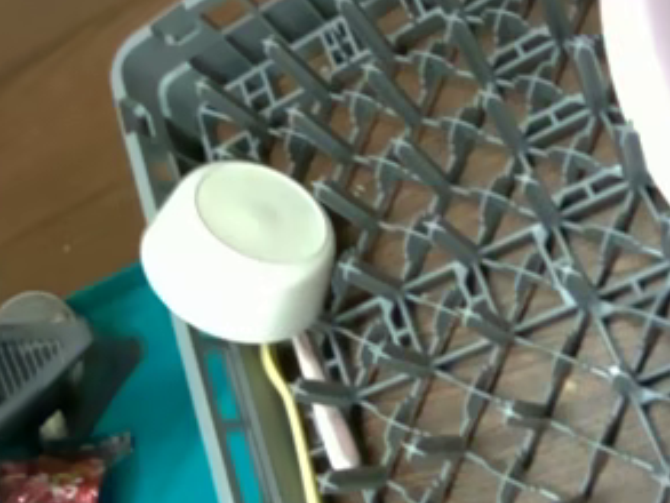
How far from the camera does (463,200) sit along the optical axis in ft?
1.56

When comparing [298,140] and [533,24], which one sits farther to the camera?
[298,140]

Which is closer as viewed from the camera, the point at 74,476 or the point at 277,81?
the point at 74,476

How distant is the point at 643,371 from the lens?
403 millimetres

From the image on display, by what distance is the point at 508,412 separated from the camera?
0.35m

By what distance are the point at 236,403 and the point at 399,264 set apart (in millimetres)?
136

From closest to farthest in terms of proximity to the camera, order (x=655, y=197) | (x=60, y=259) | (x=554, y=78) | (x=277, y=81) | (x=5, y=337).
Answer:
(x=5, y=337), (x=655, y=197), (x=554, y=78), (x=277, y=81), (x=60, y=259)

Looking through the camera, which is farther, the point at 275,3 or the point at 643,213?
the point at 275,3

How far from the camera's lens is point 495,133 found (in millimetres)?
476

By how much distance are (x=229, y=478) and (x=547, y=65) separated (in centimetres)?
30.6

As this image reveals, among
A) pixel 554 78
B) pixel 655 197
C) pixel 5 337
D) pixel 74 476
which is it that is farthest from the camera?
pixel 74 476

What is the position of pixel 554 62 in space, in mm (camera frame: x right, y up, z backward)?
(133, 114, -461)

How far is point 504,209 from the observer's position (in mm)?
452

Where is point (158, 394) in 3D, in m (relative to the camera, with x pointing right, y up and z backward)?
(-0.132, -0.107, -0.549)

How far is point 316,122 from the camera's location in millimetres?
491

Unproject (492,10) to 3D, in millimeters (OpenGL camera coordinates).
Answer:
(99, 150, -477)

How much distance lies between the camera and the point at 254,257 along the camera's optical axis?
1.353 ft

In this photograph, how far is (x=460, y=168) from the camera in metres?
0.48

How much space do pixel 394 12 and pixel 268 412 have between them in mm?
291

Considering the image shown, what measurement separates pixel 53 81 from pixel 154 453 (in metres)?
0.37

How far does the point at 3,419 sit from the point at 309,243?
7.44 inches

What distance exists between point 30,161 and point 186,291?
1.137ft

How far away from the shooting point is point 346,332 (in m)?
0.47
